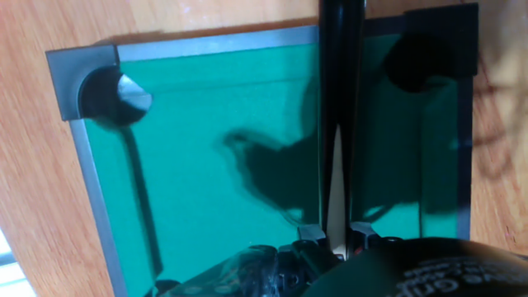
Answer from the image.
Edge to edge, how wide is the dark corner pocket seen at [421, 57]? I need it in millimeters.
Approximately 38 millimeters.
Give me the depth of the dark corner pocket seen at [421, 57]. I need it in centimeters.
I'd say 21.6 centimeters.
